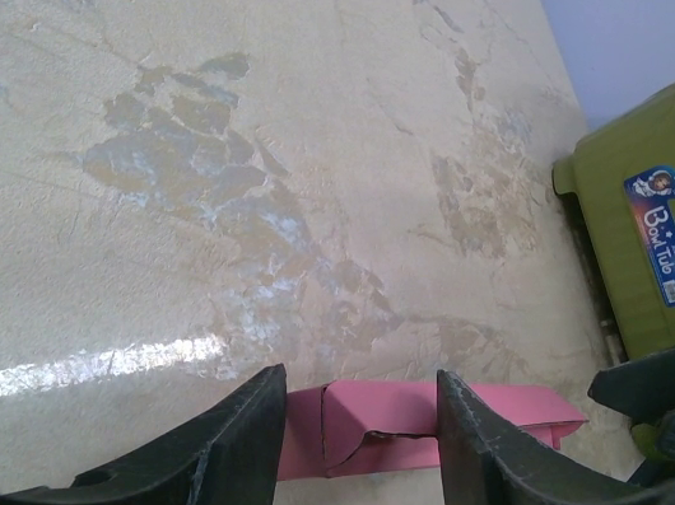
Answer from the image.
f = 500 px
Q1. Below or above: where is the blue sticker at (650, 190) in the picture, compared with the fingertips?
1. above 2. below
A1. 1

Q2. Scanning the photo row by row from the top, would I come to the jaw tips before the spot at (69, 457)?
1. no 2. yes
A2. 2

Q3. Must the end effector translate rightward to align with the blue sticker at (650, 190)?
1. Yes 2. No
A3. 1

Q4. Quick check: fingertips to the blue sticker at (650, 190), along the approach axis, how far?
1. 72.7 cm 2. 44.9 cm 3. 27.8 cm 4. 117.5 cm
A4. 3

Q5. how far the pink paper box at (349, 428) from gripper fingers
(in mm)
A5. 16 mm

